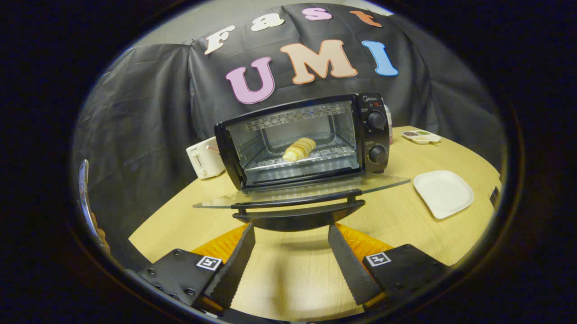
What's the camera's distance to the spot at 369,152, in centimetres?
26.5 cm
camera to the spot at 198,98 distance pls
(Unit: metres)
0.738 m
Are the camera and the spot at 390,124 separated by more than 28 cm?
yes
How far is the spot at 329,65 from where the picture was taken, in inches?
21.7 in
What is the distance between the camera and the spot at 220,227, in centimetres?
26.4 cm
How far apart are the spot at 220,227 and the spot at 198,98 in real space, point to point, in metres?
0.964 m
